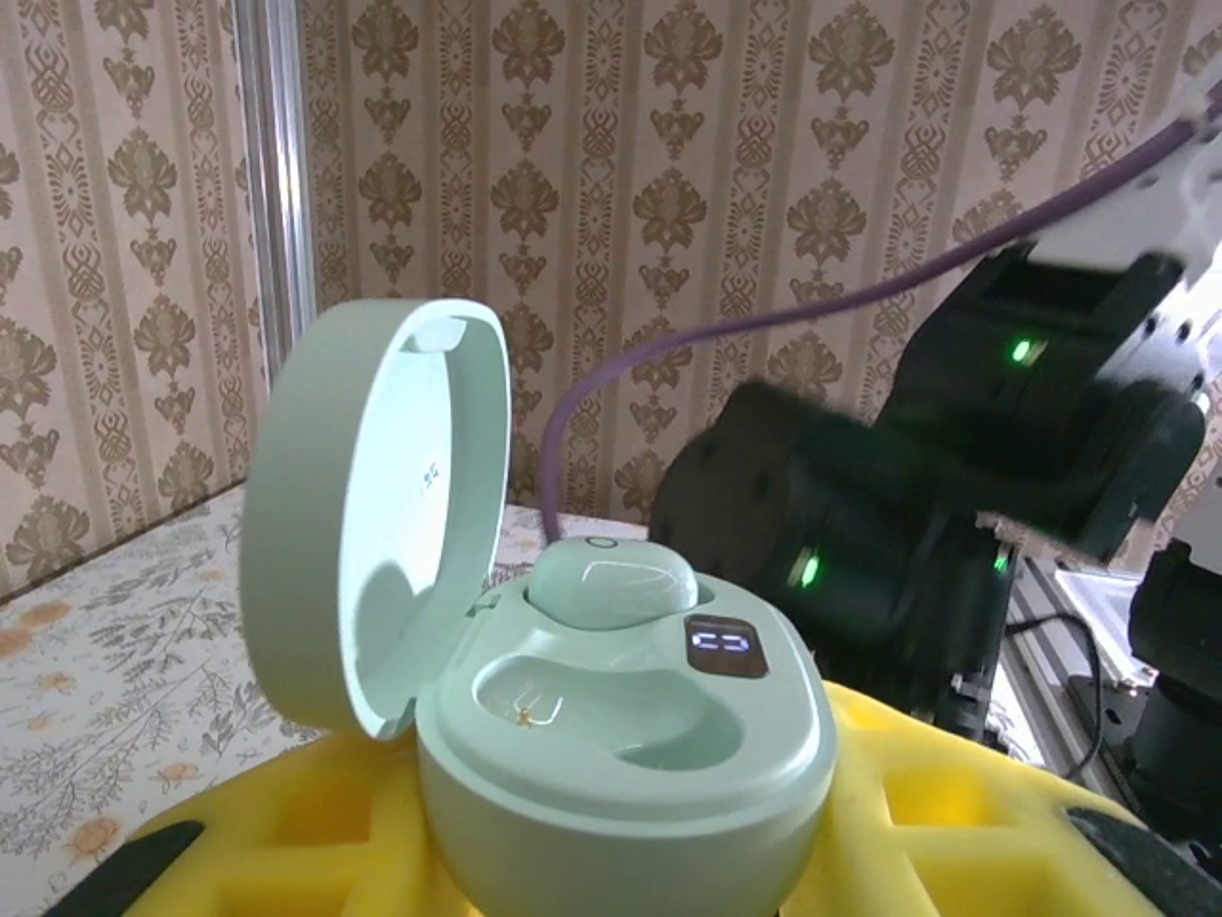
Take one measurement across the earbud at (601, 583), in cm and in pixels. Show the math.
True span ≈ 2.2 cm
Edge pixels: (529, 583), (695, 583)
Span in the image = 695 - 529 = 166 px
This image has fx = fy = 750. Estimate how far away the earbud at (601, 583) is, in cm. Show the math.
Depth = focal length × true span / span in the image = 750 × 2.2 / 166 = 9.9 cm
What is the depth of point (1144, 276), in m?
0.218
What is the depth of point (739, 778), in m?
0.065
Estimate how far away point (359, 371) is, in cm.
7.1
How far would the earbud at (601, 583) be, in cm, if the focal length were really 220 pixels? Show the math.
Depth = focal length × true span / span in the image = 220 × 2.2 / 166 = 2.9 cm
